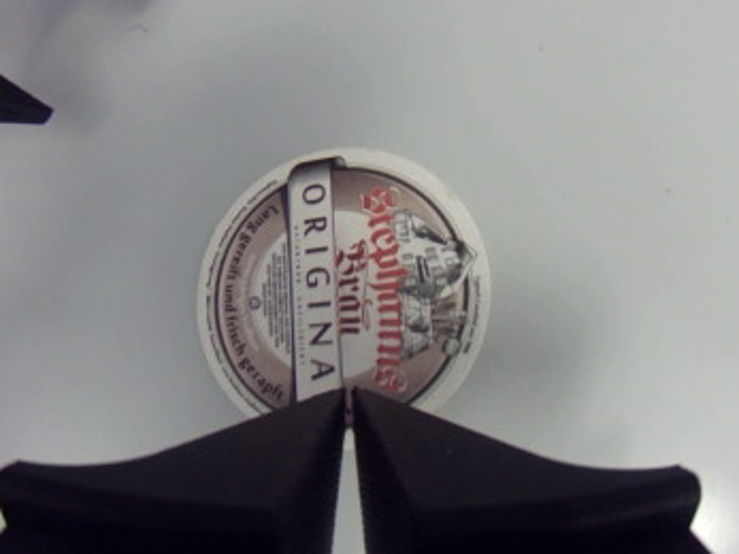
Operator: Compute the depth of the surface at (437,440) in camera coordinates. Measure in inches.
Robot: about 3.3 in
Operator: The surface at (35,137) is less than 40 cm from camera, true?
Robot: yes
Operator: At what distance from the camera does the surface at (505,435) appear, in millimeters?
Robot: about 136 mm
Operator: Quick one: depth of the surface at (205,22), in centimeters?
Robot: about 19.9 cm
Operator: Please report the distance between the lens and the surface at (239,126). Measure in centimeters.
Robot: about 18.0 cm
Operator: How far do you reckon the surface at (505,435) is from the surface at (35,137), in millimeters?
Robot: about 277 mm
